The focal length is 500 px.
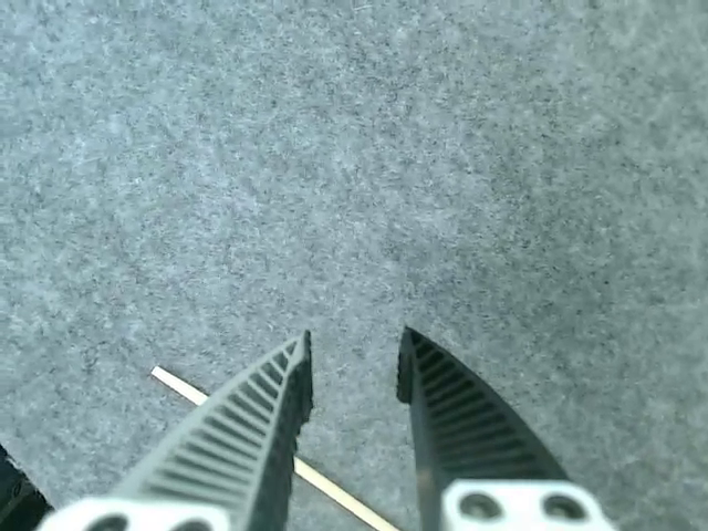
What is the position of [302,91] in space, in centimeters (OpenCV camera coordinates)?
(-2.0, -7.3, 21.0)

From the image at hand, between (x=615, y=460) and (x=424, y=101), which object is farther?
(x=615, y=460)

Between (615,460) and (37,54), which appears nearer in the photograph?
(37,54)

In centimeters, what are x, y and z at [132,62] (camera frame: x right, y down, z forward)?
(-8.9, -8.3, 20.5)

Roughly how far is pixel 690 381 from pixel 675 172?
3.93 inches

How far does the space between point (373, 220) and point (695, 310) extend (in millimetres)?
157

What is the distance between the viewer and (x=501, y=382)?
0.768 ft

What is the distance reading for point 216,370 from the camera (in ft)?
0.738

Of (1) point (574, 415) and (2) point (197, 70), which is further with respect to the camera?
(1) point (574, 415)

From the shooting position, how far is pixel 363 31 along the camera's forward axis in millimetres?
208

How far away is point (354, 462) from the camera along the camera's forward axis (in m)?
0.235

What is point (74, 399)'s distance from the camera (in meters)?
0.223

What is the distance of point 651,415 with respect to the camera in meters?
0.241

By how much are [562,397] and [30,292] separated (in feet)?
0.799

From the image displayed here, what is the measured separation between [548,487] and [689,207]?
202 millimetres

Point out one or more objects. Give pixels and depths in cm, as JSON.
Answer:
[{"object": "chopstick", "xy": [183, 386], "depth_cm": 22.5}]

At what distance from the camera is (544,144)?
218mm

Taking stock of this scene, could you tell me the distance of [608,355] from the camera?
23.5cm
